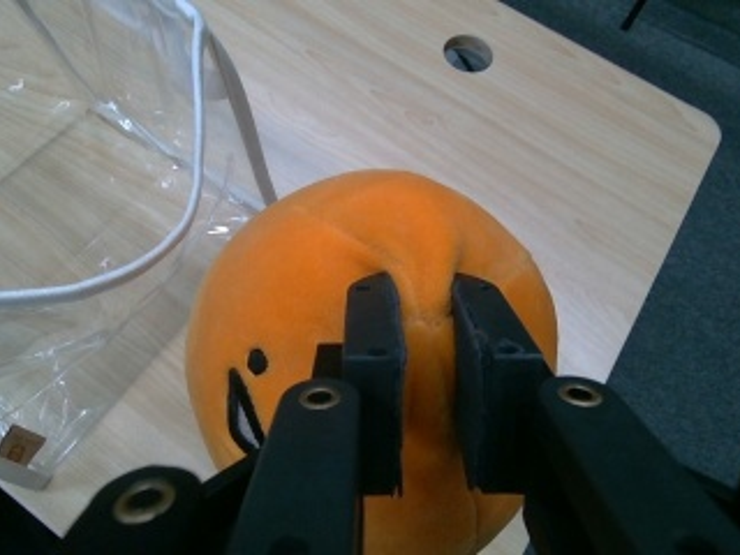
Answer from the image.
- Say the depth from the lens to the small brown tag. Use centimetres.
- 29.5cm.
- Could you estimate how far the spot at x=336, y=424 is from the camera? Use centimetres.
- 6.3cm.
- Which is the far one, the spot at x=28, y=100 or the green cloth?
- This image doesn't seem to have a green cloth in it.
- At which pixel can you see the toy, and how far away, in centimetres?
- x=292, y=267, 11.8cm
